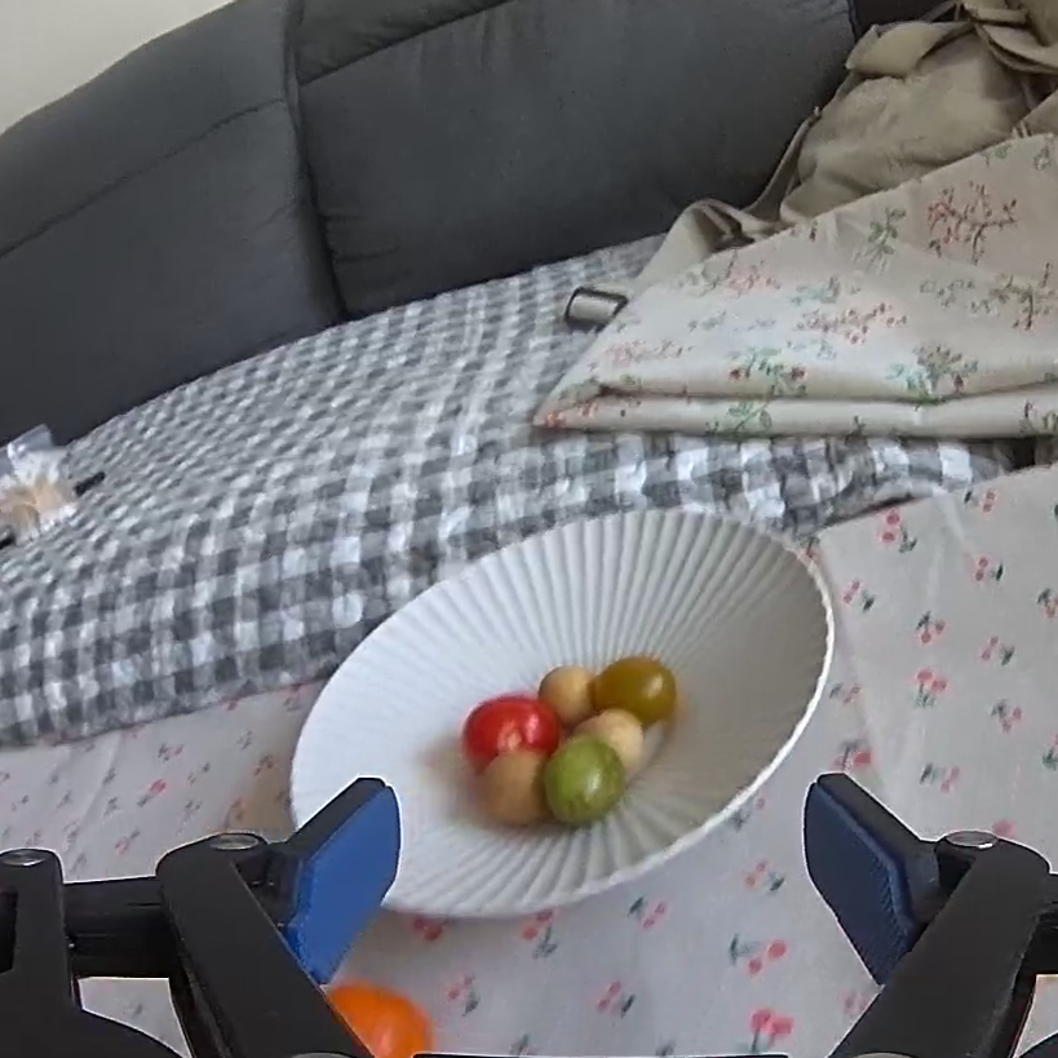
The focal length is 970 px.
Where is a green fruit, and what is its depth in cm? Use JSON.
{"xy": [584, 775], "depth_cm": 31.9}
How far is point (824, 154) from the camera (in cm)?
64.4
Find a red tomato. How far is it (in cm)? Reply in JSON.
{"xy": [505, 722], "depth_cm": 35.7}
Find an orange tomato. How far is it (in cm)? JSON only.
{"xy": [383, 1019], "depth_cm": 26.3}
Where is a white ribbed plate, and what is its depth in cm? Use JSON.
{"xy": [705, 594], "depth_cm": 39.4}
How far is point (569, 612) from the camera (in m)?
0.428
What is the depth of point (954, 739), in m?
0.317
